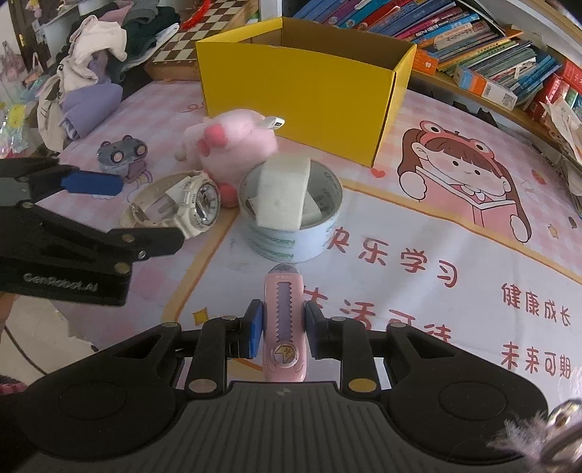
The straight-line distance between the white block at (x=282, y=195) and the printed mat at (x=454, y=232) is nineteen centimetres.
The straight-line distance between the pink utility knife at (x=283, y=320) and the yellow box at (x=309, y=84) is twenty-three centimetres.
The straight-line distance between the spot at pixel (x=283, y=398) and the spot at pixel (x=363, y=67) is twenty-five centimetres.
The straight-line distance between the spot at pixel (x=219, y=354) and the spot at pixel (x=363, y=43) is forty-four centimetres.
